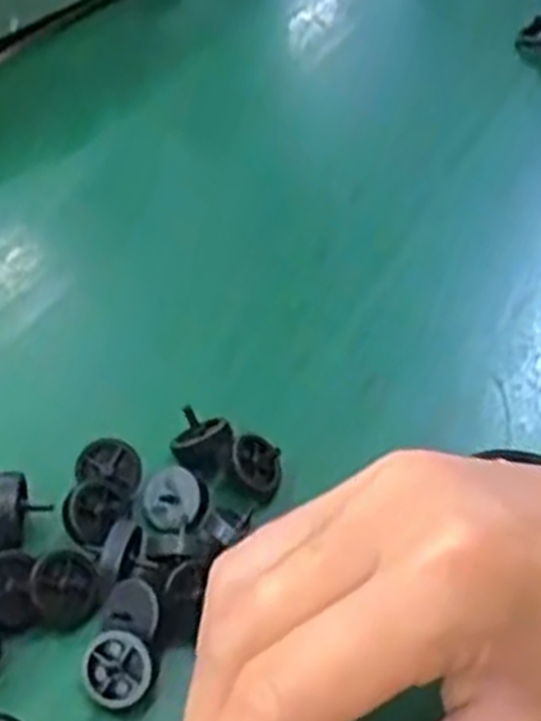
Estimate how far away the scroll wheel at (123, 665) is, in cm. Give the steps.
Opposite edges: (118, 628), (118, 713)
True span ≈ 2.2 cm
Span in pixels = 713 - 628 = 85 px
Focal length ≈ 980 px
Distance = focal length × true span / span in pixels = 980 × 2.2 / 85 = 25.4 cm
